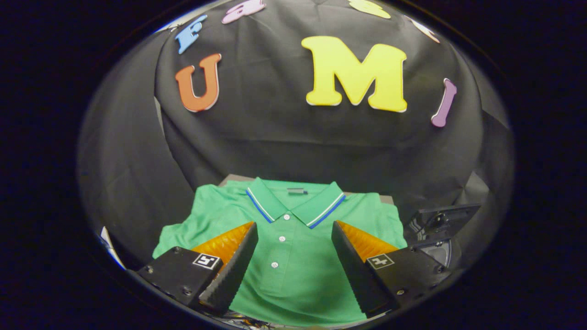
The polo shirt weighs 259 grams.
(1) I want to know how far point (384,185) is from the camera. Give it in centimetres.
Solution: Approx. 69.0 centimeters
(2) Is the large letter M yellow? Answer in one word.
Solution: Yes
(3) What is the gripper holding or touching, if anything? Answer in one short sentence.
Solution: The gripper's jaws are open with nothing held between them, though they are over a green garment.
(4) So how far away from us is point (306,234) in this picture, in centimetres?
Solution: Approx. 20.8 centimeters
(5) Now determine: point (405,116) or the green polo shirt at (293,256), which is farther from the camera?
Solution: Point (405,116)
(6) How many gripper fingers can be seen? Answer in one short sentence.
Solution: Two gripper fingers can be seen.
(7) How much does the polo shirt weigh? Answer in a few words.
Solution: 259 grams
